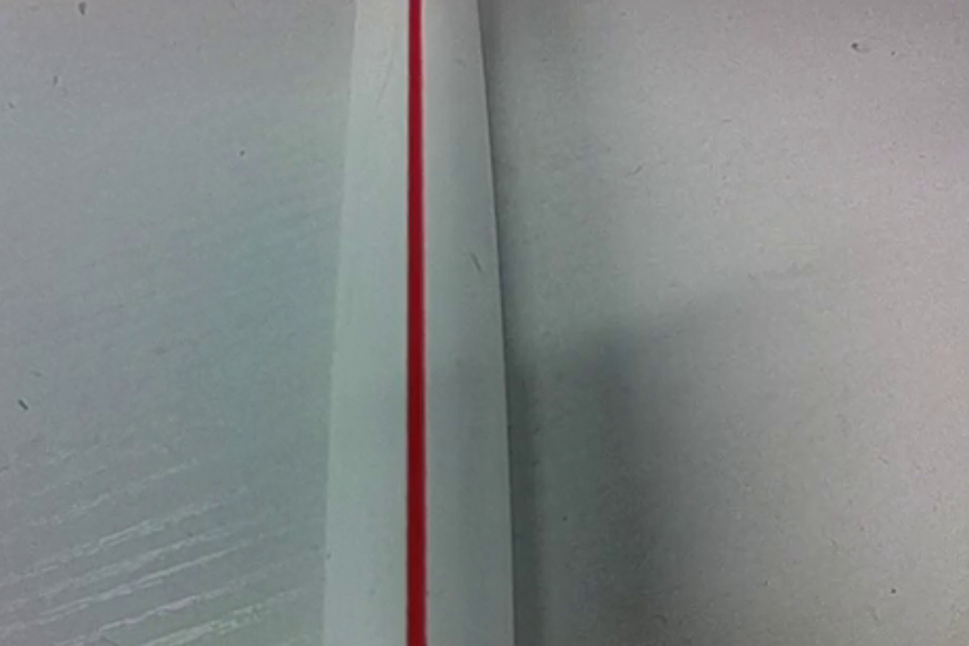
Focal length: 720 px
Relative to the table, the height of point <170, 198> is 0 mm.
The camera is 104 mm above the table.
